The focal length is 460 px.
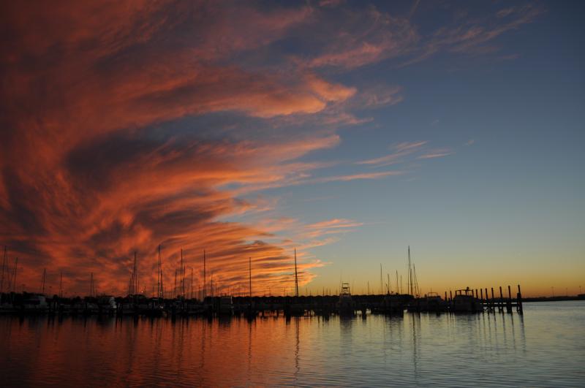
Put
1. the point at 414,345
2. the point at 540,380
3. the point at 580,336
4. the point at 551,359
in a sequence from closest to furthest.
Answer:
the point at 540,380 < the point at 551,359 < the point at 414,345 < the point at 580,336

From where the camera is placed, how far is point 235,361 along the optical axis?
124 feet

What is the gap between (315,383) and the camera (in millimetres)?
27109

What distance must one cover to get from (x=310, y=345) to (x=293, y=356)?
10.4 meters

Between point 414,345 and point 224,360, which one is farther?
point 414,345

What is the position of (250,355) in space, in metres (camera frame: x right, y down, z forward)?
(-3.80, 14.60, 41.53)

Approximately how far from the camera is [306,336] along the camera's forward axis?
6284cm

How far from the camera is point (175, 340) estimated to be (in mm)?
57125

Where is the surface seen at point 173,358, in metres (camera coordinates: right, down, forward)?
(-10.17, 14.07, 39.31)

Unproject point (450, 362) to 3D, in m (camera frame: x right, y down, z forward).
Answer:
(12.46, 13.23, 36.16)

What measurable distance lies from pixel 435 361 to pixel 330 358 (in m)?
8.45

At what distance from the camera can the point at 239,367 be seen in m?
34.0

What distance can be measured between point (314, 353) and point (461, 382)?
17399 mm

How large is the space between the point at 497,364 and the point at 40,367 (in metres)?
33.7

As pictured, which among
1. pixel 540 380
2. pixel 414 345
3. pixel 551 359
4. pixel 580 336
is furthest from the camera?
pixel 580 336

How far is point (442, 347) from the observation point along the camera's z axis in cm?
4675

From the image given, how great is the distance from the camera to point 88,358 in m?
38.8

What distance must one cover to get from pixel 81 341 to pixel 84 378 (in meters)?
27.8

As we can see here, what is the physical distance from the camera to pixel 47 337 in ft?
194

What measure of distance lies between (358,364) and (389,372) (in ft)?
13.0

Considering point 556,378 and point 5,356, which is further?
point 5,356

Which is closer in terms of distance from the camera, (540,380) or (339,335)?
(540,380)

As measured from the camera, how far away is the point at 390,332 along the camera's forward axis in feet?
223
